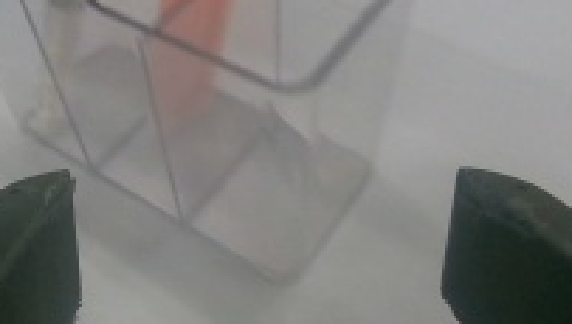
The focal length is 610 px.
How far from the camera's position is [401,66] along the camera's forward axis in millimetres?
254

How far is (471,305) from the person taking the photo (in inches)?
3.73

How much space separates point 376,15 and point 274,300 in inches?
3.66

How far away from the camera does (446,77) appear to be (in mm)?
250

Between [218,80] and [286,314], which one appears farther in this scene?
[286,314]

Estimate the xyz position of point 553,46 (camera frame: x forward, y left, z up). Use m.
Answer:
(0.262, -0.106, 0.045)

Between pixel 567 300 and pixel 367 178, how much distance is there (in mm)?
142

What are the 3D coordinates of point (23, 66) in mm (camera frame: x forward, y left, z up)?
(187, 82, 30)

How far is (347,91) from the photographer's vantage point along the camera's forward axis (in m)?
0.149

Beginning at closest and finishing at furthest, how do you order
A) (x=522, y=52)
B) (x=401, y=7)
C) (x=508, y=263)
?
1. (x=508, y=263)
2. (x=401, y=7)
3. (x=522, y=52)

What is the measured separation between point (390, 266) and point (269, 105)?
8.9cm

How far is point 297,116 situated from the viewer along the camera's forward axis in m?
0.131

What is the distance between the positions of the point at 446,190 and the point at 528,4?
107 mm

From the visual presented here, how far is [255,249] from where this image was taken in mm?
194

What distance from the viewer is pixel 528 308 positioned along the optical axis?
84mm

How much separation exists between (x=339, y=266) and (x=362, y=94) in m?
0.062

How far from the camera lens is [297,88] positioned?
12.4 centimetres

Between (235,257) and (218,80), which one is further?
(235,257)

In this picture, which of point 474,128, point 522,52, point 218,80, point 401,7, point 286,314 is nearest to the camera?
point 218,80

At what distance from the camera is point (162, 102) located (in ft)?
0.508

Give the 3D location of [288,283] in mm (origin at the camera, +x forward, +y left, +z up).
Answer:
(193, -1, -38)

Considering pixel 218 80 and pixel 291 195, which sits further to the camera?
pixel 291 195

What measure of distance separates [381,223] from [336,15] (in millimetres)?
86
